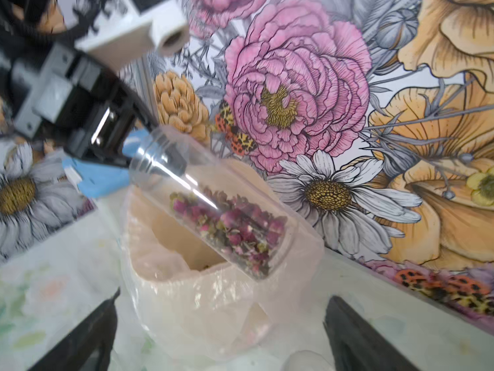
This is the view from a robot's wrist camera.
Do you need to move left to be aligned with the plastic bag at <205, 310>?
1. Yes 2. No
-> 1.
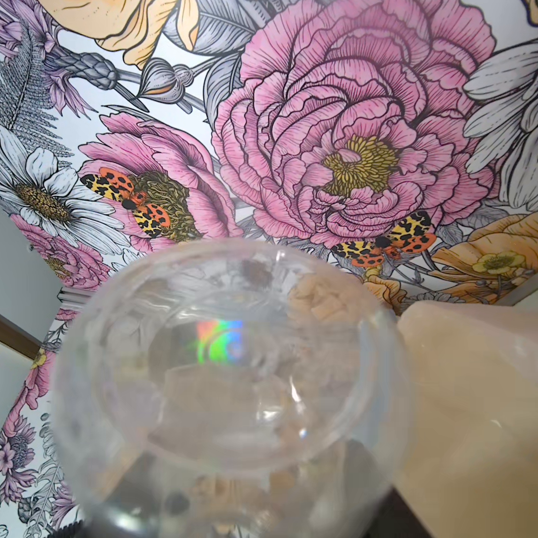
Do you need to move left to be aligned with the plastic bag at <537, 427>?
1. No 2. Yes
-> 1.
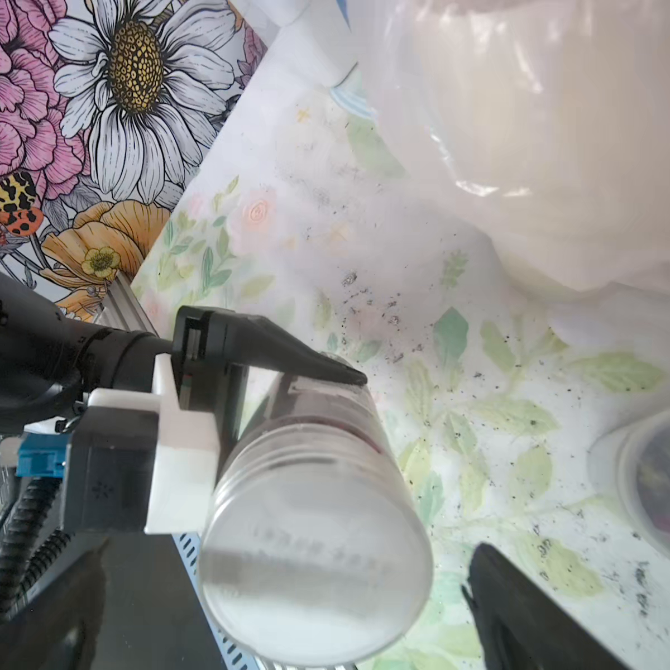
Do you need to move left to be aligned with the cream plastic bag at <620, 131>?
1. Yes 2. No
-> 2.
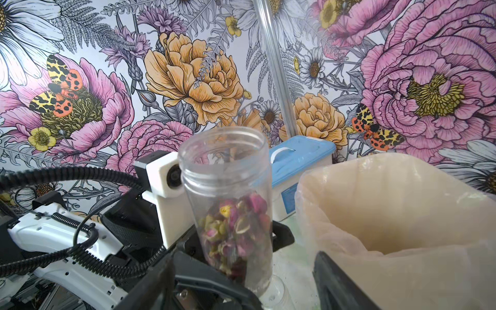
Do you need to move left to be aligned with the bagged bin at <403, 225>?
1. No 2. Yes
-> 1.
